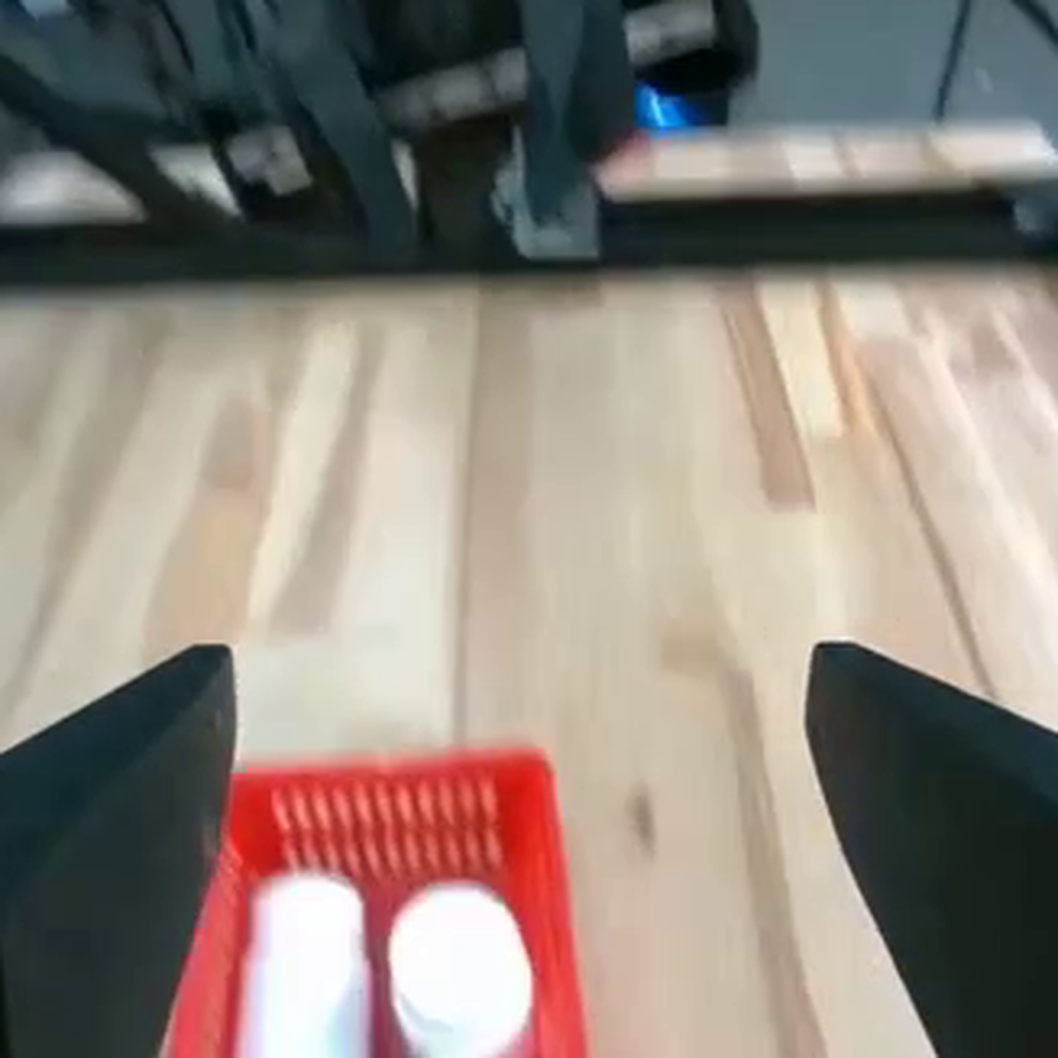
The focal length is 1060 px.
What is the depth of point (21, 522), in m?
0.529
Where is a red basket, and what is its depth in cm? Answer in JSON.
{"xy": [406, 823], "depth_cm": 36.2}
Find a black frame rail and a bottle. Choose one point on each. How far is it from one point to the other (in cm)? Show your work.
Black frame rail: pixel (981, 221), depth ~ 63.9 cm
Bottle: pixel (305, 1030), depth ~ 30.4 cm
Difference in the image plane ~ 49.4 cm
Depth difference = 63.9 - 30.4 = 33.5 cm
Total distance = sqrt(difference in the image plane**2 + depth difference**2) = sqrt(49.4**2 + 33.5**2) = 59.7 cm
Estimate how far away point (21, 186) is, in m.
0.775
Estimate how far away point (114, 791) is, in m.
0.074
